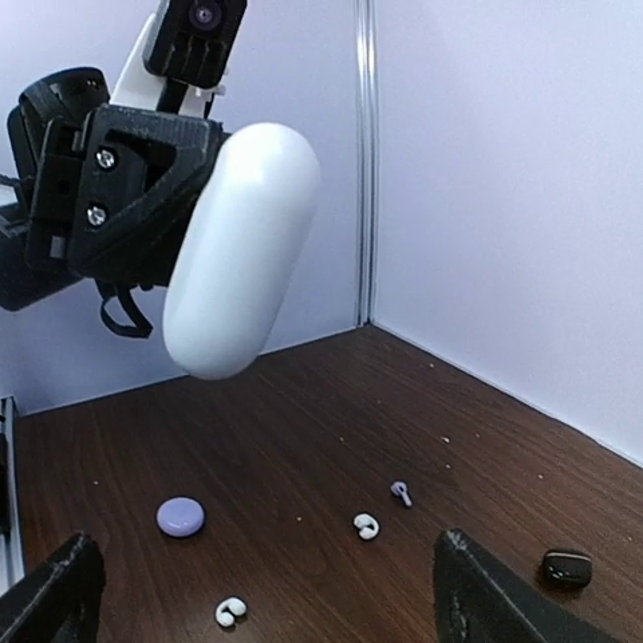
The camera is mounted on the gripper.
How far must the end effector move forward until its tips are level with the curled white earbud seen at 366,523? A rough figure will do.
That'd be 0.24 meters.
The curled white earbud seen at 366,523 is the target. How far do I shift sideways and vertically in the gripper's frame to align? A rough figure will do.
Move 0.11 meters right and 0.28 meters down.
